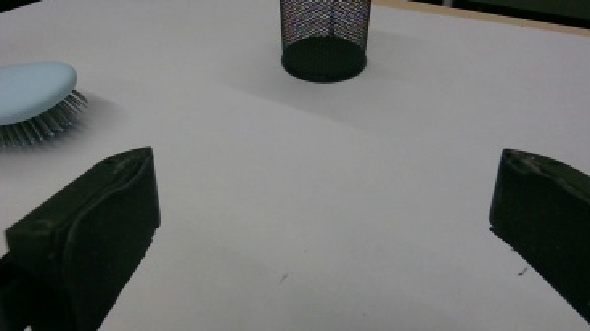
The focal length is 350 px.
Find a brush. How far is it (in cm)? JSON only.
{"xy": [18, 102], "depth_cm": 23.5}
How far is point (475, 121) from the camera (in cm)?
26.8
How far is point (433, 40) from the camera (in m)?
0.373
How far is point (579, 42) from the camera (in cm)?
36.2
